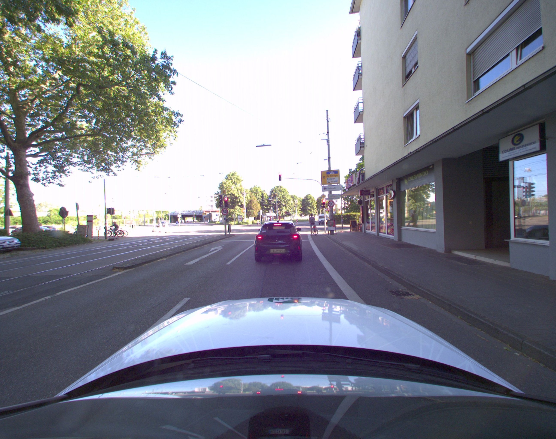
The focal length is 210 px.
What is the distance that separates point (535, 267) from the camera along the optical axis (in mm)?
4403

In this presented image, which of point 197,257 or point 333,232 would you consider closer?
point 197,257

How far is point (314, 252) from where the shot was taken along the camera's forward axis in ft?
29.7

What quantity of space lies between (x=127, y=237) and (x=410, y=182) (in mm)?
25887

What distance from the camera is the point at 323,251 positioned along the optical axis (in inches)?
364

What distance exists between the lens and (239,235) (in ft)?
61.0

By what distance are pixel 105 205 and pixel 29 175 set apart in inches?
211

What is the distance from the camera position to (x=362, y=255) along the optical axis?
24.6ft

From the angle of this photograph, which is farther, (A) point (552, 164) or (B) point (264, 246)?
(B) point (264, 246)

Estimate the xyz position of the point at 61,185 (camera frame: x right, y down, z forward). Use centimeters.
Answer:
(-1925, -287, 1819)

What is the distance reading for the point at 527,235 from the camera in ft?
15.6

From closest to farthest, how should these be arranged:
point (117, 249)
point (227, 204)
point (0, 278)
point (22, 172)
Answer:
point (0, 278) → point (117, 249) → point (22, 172) → point (227, 204)

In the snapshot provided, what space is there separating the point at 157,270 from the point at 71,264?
3.99 meters

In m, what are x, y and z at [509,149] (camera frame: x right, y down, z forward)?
(5.15, -1.54, 4.70)

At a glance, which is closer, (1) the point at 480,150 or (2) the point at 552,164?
(2) the point at 552,164

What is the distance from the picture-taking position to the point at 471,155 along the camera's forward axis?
6944mm

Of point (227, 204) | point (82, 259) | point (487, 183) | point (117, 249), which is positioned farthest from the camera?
point (227, 204)

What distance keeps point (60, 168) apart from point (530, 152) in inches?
1057

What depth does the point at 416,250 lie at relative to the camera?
7712 mm

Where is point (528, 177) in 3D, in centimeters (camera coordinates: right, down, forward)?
(538, -87, 453)

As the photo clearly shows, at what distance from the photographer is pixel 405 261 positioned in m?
6.26

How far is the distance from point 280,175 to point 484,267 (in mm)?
17326

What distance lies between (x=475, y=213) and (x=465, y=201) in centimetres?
48
